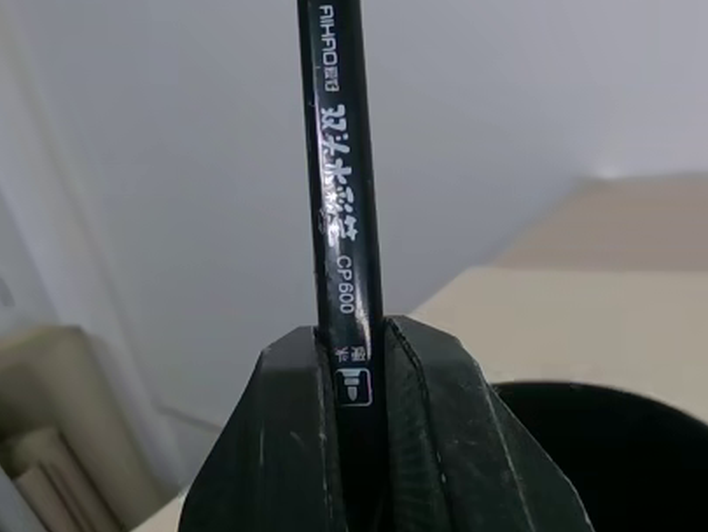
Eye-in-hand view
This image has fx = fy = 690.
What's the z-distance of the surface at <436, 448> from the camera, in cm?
6.7 cm.
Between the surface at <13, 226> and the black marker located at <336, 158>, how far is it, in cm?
118.8 cm.
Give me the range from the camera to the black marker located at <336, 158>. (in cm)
9.9 cm.
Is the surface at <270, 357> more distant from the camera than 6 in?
No.
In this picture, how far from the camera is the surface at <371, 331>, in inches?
3.7 in.
